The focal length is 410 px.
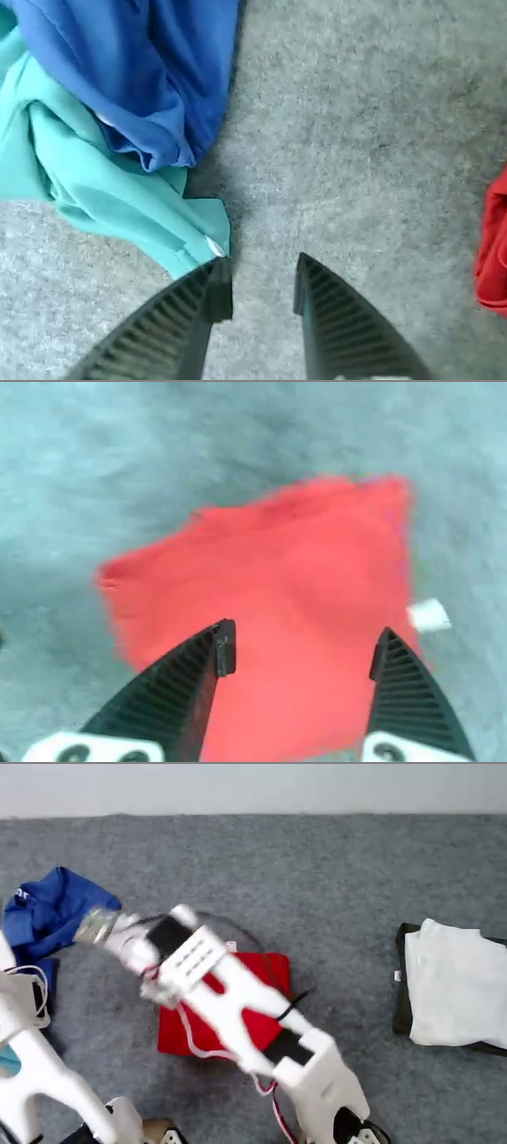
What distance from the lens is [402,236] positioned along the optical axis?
23.6cm

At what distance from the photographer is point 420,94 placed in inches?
8.91

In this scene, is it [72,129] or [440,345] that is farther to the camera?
[440,345]

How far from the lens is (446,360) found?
24.1 cm

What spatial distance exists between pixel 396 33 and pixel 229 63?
0.09m

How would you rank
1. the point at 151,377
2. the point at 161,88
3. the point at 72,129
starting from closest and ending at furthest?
the point at 151,377
the point at 72,129
the point at 161,88

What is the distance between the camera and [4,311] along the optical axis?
0.27m

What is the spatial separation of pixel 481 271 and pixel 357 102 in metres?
0.12

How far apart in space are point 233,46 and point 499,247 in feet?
0.58

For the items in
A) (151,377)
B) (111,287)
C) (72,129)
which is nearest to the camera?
(151,377)

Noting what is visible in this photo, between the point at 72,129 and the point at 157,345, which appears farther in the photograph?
the point at 72,129

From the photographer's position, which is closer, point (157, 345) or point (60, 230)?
point (157, 345)

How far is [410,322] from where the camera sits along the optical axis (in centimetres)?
24.1

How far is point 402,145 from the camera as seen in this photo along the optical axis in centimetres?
23.1

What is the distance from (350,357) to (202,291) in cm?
4.5

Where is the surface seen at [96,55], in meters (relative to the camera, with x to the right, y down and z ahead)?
(-0.066, -0.056, 0.174)

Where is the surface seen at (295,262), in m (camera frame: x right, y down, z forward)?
(0.025, 0.044, 0.244)

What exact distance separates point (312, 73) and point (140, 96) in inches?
3.70

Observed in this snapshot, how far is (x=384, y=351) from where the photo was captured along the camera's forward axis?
0.09 metres

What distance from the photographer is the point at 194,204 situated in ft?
0.73

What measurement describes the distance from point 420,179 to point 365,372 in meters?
0.17

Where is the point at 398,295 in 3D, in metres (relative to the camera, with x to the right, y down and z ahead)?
(0.085, 0.062, 0.240)

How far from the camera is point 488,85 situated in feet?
0.73
